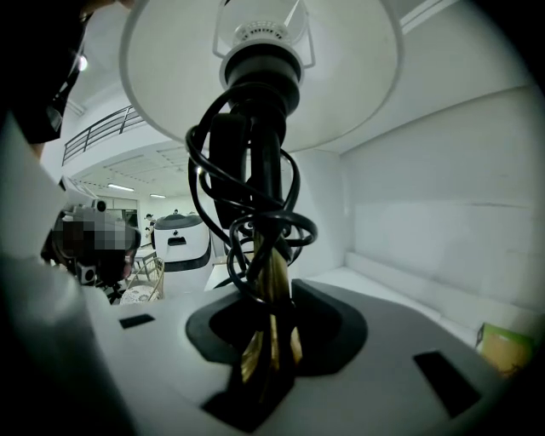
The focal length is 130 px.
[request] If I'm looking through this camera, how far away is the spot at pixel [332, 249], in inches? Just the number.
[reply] 18.5
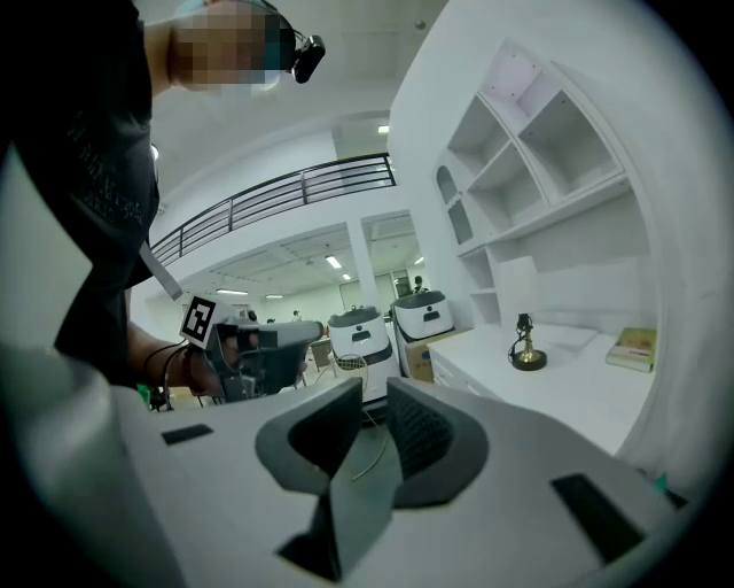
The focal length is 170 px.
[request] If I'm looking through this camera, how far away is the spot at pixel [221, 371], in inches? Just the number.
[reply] 7.1
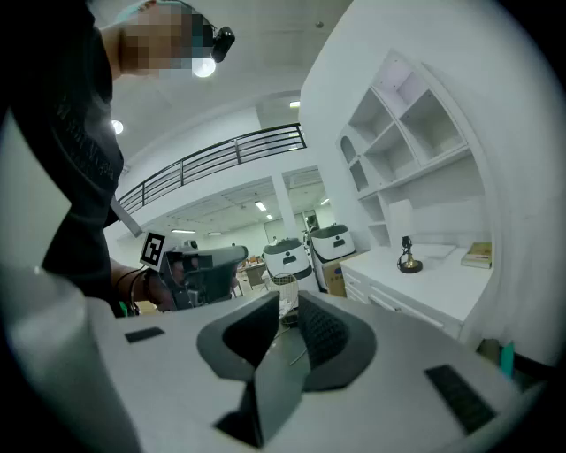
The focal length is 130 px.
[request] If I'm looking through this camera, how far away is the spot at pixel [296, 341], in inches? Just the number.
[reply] 45.5
